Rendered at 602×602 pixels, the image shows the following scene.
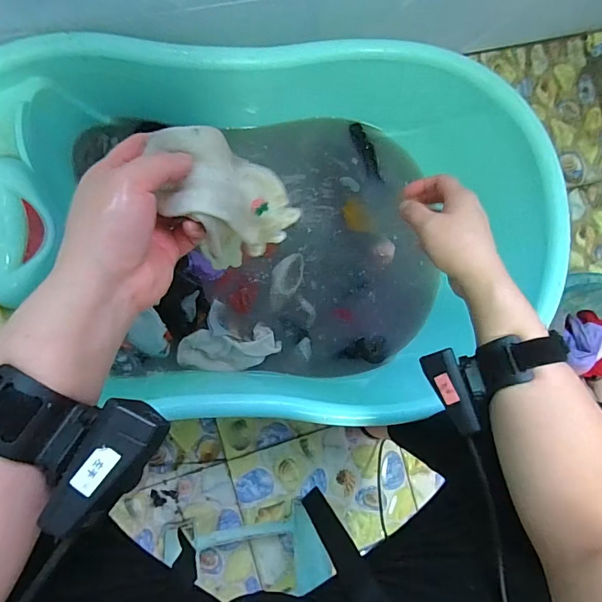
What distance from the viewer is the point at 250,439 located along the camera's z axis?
71.3 cm

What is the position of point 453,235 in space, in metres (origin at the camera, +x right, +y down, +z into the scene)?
(0.122, -0.053, 0.340)

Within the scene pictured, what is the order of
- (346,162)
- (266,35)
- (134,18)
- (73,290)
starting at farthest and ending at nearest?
(346,162)
(266,35)
(134,18)
(73,290)

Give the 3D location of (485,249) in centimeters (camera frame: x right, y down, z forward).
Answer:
(14.3, -4.0, 33.0)

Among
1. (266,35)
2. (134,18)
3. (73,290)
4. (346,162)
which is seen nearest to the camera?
(73,290)

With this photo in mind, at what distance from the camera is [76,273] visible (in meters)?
0.222

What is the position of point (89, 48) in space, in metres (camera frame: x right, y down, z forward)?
(-0.240, -0.286, 0.482)

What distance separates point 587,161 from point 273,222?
0.788m

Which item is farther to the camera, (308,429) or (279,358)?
(308,429)

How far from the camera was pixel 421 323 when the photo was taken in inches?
26.15

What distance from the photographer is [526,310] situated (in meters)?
0.316

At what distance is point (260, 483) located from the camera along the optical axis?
2.340 ft

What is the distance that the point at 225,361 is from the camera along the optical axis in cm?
62.4

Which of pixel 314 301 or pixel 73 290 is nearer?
pixel 73 290

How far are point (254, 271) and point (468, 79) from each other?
38.0 cm

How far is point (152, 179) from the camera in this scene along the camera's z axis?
24.2cm

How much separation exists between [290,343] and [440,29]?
0.556 meters

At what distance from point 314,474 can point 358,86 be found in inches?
24.87

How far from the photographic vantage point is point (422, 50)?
0.526 metres

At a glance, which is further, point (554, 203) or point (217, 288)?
point (217, 288)

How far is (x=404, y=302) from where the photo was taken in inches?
26.42

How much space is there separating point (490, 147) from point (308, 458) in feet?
1.836

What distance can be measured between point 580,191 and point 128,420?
916 millimetres
